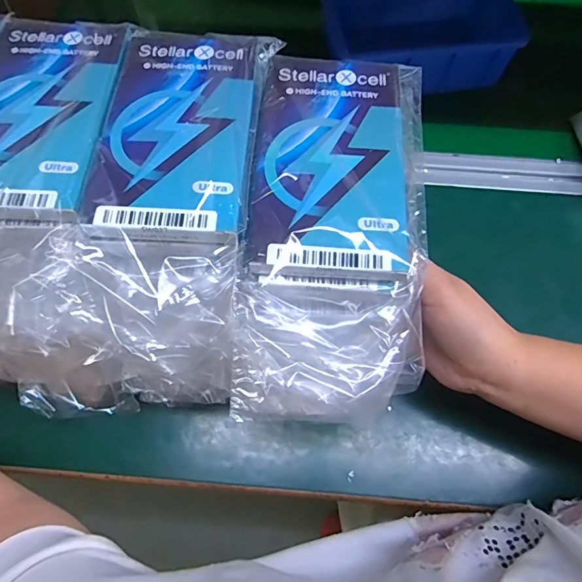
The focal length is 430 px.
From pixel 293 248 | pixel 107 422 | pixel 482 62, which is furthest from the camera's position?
pixel 482 62

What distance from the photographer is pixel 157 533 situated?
73.9 cm

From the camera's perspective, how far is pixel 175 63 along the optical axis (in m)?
0.252

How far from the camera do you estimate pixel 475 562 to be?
0.822 feet

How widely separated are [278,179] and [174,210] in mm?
55

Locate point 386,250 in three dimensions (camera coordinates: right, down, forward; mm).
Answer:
(46, -20, 211)

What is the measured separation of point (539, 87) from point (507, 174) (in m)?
0.576

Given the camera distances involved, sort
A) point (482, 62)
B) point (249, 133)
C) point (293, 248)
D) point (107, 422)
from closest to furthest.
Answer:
point (293, 248) < point (249, 133) < point (107, 422) < point (482, 62)

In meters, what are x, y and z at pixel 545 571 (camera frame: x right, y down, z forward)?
(0.130, 0.144, 0.222)

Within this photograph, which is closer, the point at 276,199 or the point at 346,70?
the point at 276,199

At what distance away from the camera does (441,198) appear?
1.452 feet

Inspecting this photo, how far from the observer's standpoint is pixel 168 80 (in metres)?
0.247

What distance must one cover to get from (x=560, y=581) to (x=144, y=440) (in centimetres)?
28.7

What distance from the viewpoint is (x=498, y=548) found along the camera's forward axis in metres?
0.261

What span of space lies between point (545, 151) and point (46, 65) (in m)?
0.480

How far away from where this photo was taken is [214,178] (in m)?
0.222

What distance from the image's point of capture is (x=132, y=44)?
0.258m

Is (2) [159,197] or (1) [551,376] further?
(1) [551,376]

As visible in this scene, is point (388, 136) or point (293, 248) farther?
point (388, 136)

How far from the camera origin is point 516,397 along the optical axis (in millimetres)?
281

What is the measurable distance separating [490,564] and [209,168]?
0.274 meters

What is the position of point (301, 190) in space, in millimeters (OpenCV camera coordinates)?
(5, -52, 223)

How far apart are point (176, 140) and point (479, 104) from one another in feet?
3.221
